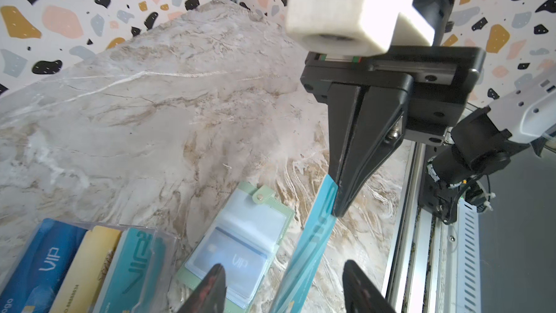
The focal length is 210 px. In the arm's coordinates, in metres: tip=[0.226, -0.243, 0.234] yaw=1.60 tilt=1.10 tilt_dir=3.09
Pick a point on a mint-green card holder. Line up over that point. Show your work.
Mint-green card holder: pixel (263, 195)
Spot straight below the gripper: (254, 304)
Offset right in the picture ≈ 0.004 m
Offset up in the picture ≈ 0.134 m
Picture right, in the arm's axes = (cos(yaw), sin(yaw)) = (cos(1.60), sin(1.60)) = (-0.029, 1.000)
Picture up, in the arm's axes = (-sin(yaw), cos(yaw)) = (-1.000, -0.029)
Move = offset right × picture right + offset up × picture up = 0.004 × (-0.029, 1.000) + 0.134 × (-1.000, -0.029) = (-0.134, 0.000) m
Target = tip + move = (0.226, -0.243) + (-0.134, 0.000) = (0.092, -0.243) m
Length of the move = √((-0.134)² + 0.000²) = 0.134 m
Lined up to begin with (within 0.02 m)? 0.134 ≥ 0.02, so no
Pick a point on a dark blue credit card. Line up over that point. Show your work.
Dark blue credit card: pixel (228, 258)
Spot straight below the gripper: (254, 304)
Offset right in the picture ≈ -0.040 m
Offset up in the picture ≈ 0.048 m
Picture right, in the arm's axes = (cos(yaw), sin(yaw)) = (cos(1.60), sin(1.60)) = (-0.029, 1.000)
Picture up, in the arm's axes = (-sin(yaw), cos(yaw)) = (-1.000, -0.029)
Move = offset right × picture right + offset up × picture up = -0.040 × (-0.029, 1.000) + 0.048 × (-1.000, -0.029) = (-0.047, -0.041) m
Target = tip + move = (0.226, -0.243) + (-0.047, -0.041) = (0.179, -0.284) m
Length of the move = √((-0.047)² + (-0.041)²) = 0.062 m
Lined up to begin with (within 0.02 m)? 0.062 ≥ 0.02, so no
